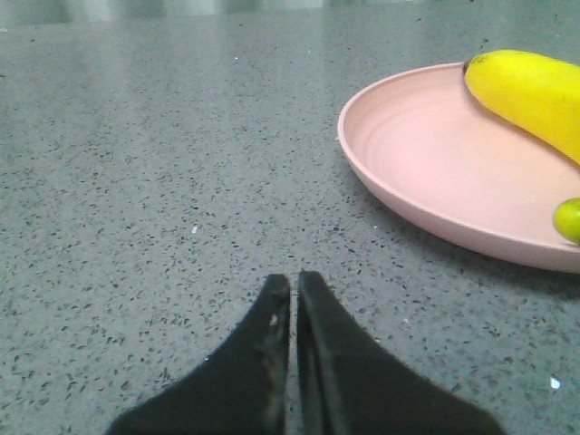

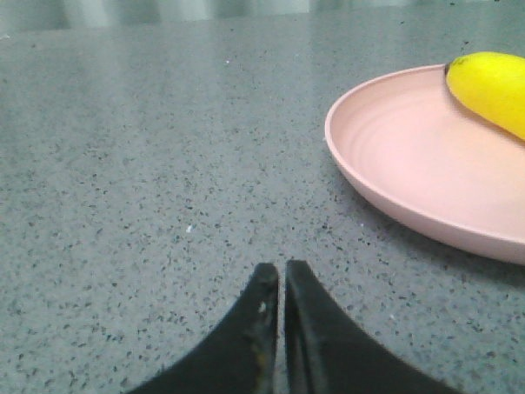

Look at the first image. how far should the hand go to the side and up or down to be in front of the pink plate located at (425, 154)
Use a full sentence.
In the wrist camera view, aligning the jaws with the pink plate located at (425, 154) takes a move of 0.083 m to the right and 0.004 m up.
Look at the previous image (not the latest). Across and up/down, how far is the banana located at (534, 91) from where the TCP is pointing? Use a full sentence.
Pointing the fingers straight at the banana located at (534, 91) calls for a shift of 0.139 m to the right and 0.040 m up.
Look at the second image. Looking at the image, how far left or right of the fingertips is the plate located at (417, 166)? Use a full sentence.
The lateral shift required before the jaws line up with the plate located at (417, 166) is 0.084 m to the right.
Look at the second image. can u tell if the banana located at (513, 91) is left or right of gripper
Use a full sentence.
Horizontally, the banana located at (513, 91) is offset from the gripper to the right.
